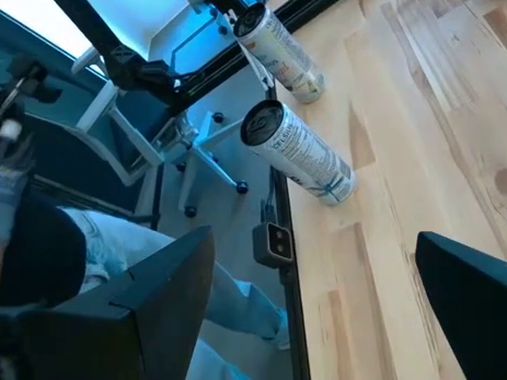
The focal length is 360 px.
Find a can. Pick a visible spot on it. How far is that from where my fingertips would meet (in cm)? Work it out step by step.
Where the fingertips would meet: at (324, 245), depth ≈ 10.9 cm
Can: at (277, 135), depth ≈ 34.5 cm
Ahead = object depth - fingertip depth = 34.5 - 10.9 = 23.6 cm
Right of the fingertips ≈ -2.2 cm
Down from the fingertips ≈ -6.6 cm
Total distance = √(ahead² + right² + down²) = √(23.6² + (-2.2)² + (-6.6)²) = 24.6 cm
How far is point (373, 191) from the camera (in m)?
0.433
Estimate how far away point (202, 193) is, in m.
2.068
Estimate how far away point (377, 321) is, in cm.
36.6
